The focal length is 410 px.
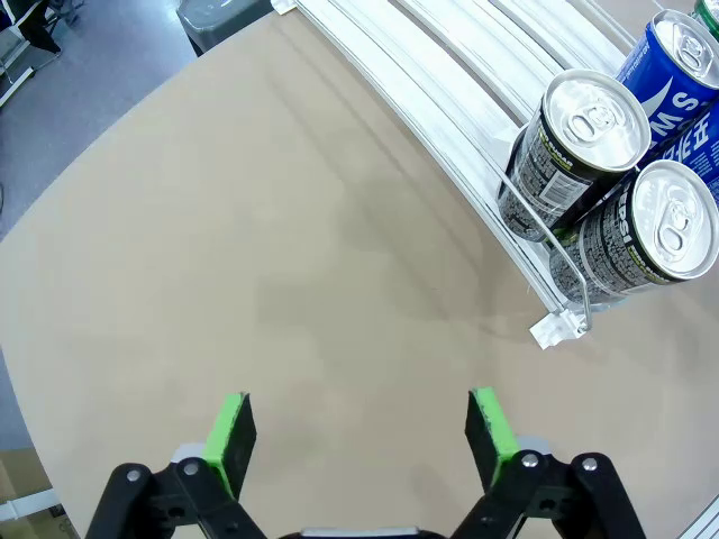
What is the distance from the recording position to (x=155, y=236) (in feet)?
0.97

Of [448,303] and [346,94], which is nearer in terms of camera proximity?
[448,303]

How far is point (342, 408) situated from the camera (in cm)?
25.7

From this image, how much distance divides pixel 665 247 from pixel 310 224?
22.0 cm

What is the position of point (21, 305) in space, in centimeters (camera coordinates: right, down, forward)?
(-34.5, 3.4, 30.6)

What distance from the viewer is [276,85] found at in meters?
0.31

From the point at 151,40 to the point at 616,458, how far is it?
2.07 meters

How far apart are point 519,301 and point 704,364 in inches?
6.79

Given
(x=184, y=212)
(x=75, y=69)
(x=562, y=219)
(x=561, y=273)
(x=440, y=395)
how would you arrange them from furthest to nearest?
(x=75, y=69), (x=184, y=212), (x=440, y=395), (x=561, y=273), (x=562, y=219)

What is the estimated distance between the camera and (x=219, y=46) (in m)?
0.33

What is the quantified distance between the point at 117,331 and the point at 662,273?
14.14 inches

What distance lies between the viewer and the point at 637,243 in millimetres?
136

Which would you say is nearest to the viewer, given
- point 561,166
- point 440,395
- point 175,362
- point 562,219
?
point 561,166

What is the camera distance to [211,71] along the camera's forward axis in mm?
321

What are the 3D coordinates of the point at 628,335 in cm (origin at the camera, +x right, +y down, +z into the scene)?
(18.9, 4.4, 24.1)

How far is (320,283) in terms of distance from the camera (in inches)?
10.76

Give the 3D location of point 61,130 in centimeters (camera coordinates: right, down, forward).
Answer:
(-140.5, -66.4, 143.8)

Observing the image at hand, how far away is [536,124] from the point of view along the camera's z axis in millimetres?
158

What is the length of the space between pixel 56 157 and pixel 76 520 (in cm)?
176.4

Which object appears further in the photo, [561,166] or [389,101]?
[389,101]

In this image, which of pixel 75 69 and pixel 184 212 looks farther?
pixel 75 69

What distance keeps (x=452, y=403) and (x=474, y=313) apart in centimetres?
6.1

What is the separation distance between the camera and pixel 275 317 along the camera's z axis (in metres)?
0.27
